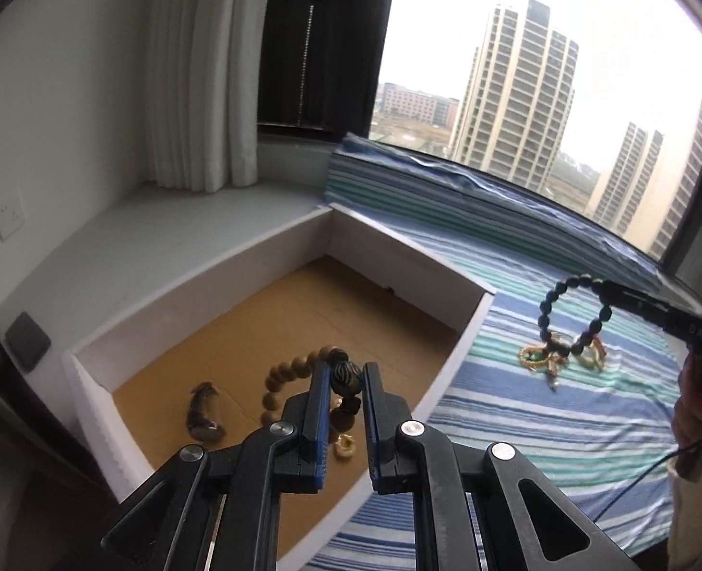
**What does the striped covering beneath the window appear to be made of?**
The striped covering appears to be made of fabric.

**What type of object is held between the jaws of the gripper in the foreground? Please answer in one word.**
Bracelet

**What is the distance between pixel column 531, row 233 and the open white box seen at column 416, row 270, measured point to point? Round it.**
Approximately 46 cm.

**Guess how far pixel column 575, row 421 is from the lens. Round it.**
Approximately 34 cm.

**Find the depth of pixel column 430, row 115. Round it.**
Approximately 73 cm.

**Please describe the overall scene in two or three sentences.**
A black two-jaw gripper holds a beaded bracelet over an open, shallow box with white sides and a brown base, while a second black tool at the right holds another dark beaded loop above some small jewellery-like items. The box rests partly on a blue, green and white striped cloth beside a window. Tall buildings are visible outside under a pale sky.

